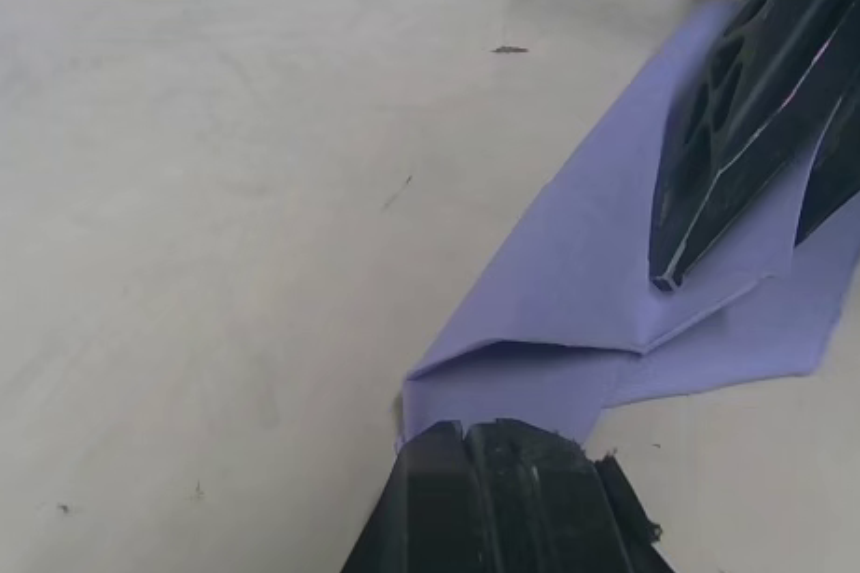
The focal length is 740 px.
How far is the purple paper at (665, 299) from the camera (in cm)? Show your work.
Actual size ≈ 4.5 cm
Edge pixels: (539, 196), (760, 377)
Apparent size = √((760 − 539)² + (377 − 196)²) = 286 px
Depth = focal length × actual size ÷ apparent size = 740 × 4.5 ÷ 286 = 11.6 cm
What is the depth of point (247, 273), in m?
0.115
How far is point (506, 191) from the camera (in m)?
0.123
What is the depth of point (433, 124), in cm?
13.6
